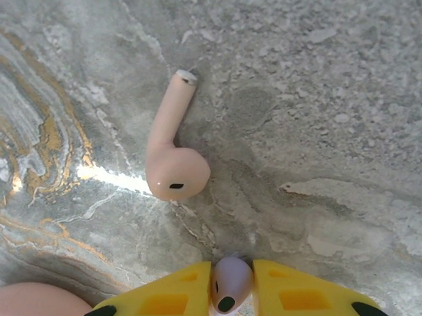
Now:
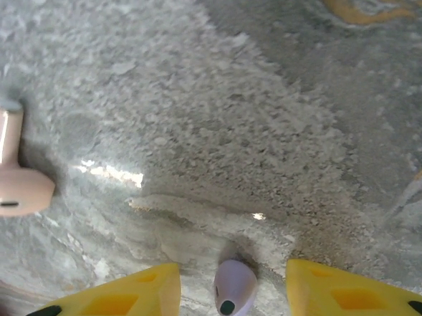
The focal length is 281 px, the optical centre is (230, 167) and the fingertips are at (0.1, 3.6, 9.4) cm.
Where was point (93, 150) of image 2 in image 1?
[261, 128]
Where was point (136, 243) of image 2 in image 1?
[280, 234]
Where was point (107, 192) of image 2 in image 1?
[264, 176]
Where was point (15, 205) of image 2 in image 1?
[180, 187]
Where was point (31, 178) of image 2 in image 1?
[193, 158]
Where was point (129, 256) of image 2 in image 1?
[267, 249]
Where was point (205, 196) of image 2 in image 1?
[374, 180]
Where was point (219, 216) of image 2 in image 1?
[384, 202]
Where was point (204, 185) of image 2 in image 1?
[377, 167]
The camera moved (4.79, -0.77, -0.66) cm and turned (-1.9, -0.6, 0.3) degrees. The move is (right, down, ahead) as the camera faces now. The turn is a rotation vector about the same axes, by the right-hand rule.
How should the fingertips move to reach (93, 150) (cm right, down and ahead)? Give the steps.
Same point in image 1: (261, 128)
Lens distortion: small
With the camera's turn undone = (261, 128) rotated by (1.9, 0.6, -0.3) degrees = (264, 118)
Parallax in x = 264 - 93 = 171 px
Pixels from centre = 264 - 230 = 34 px
Depth = (focal length · move right - pixels from centre · move ahead) / parallax = (281 · 4.79 - 34 · (-0.66)) / 171 = (1345.99 - (-22.44)) / 171 = 1368.43 / 171 = 8.0 cm
Right of the camera = (x - centre x) · depth / focal length = (93 - 230) · 8.0 / 281 = -3.9 cm
Down from the camera = (y - centre y) · depth / focal length = (150 - 167) · 8.0 / 281 = -0.5 cm
Offset = (right, down, depth) - fingertips = (-3.9, -0.5, 8.0) - (0.1, 3.6, 9.4) = (-4.0, -4.1, -1.4) cm
Between the fingers? no
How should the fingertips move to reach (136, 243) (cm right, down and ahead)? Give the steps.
Same point in image 1: (280, 234)
Lens distortion: small
With the camera's turn undone = (280, 234) rotated by (1.9, 0.6, -0.3) degrees = (283, 224)
Parallax in x = 283 - 136 = 147 px
Pixels from centre = 283 - 230 = 53 px
Depth = (focal length · move right - pixels from centre · move ahead) / parallax = (281 · 4.79 - 53 · (-0.66)) / 147 = (1345.99 - (-34.98)) / 147 = 1380.97 / 147 = 9.4 cm
Right of the camera = (x - centre x) · depth / focal length = (136 - 230) · 9.4 / 281 = -3.1 cm
Down from the camera = (y - centre y) · depth / focal length = (243 - 167) · 9.4 / 281 = 2.5 cm
Offset = (right, down, depth) - fingertips = (-3.1, 2.5, 9.4) - (0.1, 3.6, 9.4) = (-3.2, -1.1, 0.0) cm
Between the fingers? maybe
